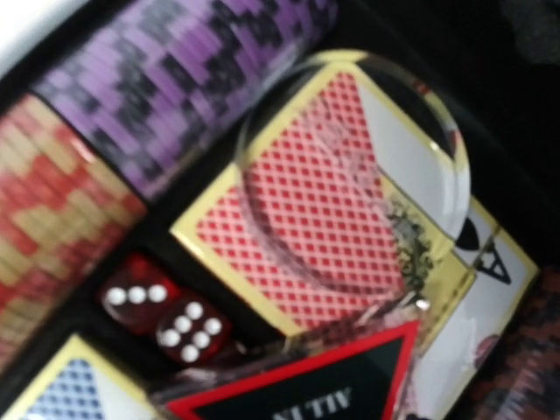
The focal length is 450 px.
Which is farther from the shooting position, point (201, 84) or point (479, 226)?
point (479, 226)

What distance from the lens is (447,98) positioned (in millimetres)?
115

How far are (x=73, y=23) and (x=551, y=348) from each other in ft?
0.506

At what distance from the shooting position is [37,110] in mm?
83

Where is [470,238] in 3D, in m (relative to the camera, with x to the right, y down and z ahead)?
(0.056, 0.008, 0.121)

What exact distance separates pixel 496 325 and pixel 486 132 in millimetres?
56

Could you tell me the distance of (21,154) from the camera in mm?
80

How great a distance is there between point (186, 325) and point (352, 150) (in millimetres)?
59

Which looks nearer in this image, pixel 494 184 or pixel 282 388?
pixel 282 388

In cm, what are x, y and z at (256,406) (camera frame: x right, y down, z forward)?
(-0.4, 4.4, 9.5)

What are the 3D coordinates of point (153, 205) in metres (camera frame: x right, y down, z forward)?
(-0.028, -0.001, 0.100)

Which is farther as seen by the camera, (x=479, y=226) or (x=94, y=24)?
(x=479, y=226)

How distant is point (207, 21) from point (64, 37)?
0.119 ft

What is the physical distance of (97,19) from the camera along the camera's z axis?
0.321 feet

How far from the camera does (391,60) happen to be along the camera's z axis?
114mm

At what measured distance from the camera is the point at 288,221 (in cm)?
10.5

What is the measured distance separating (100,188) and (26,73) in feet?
0.123

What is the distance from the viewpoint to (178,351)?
104mm

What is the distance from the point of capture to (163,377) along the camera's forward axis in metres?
0.101

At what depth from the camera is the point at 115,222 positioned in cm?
9.1

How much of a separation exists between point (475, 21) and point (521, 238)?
0.216ft
